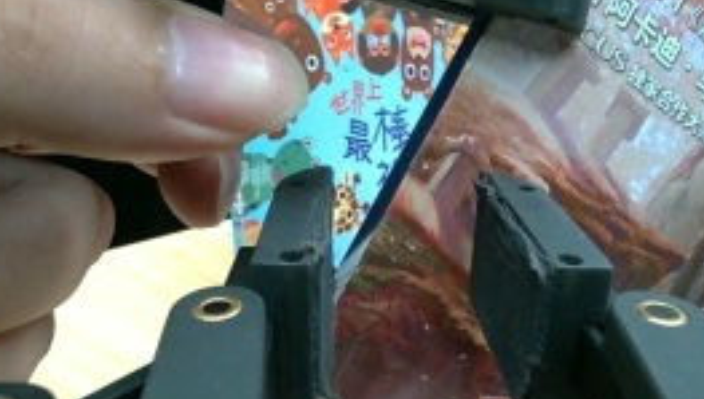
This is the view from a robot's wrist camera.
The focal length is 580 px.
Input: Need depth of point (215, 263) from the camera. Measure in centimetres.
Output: 53.5 cm
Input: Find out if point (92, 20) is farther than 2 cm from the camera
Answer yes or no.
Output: Yes
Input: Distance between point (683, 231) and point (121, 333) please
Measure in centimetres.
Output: 37.0 cm
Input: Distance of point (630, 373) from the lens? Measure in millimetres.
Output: 67 mm
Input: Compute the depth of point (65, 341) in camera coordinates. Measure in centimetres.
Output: 38.6 cm
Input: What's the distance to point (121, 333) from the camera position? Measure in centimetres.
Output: 40.3 cm
